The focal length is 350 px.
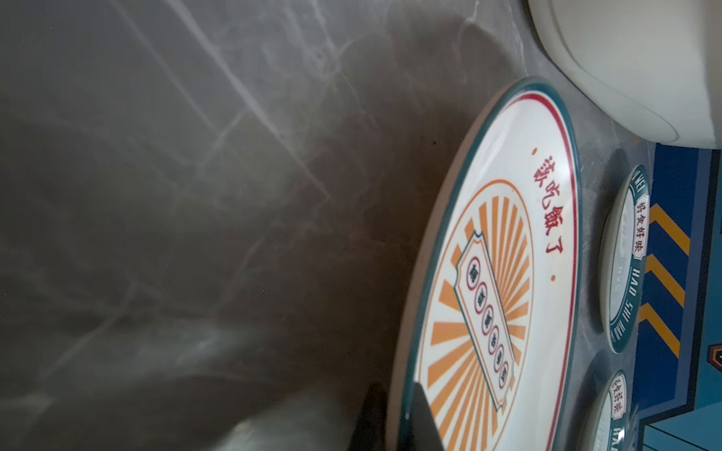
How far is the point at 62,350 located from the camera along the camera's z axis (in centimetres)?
7.1

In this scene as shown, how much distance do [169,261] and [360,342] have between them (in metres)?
0.065

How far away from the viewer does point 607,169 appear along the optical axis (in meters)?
0.311

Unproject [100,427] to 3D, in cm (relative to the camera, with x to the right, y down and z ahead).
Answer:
(-5.1, 3.7, 7.6)

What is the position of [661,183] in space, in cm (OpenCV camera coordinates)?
(51.5, -6.8, 54.4)

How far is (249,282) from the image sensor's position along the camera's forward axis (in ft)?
0.302

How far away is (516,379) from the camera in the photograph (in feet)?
0.637

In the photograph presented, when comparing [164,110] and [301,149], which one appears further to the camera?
[301,149]

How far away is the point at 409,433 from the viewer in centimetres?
7.5

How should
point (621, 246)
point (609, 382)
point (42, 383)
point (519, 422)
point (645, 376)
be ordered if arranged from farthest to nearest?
point (645, 376) > point (621, 246) > point (609, 382) > point (519, 422) > point (42, 383)

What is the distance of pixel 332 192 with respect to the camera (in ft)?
0.345

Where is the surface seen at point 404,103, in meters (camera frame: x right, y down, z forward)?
(0.016, -0.041, 0.120)

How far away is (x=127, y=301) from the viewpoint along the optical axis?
0.076 metres

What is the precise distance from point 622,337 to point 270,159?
42.4 cm

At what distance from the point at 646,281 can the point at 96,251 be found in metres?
0.756

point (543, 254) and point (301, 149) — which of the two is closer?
point (301, 149)

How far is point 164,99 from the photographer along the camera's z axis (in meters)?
0.075

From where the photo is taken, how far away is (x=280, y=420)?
4.09 inches

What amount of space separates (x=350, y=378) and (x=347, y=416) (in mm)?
13

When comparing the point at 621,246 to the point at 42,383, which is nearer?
the point at 42,383

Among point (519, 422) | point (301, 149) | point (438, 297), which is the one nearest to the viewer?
point (301, 149)

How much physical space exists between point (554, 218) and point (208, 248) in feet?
0.617

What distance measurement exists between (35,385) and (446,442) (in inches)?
4.83
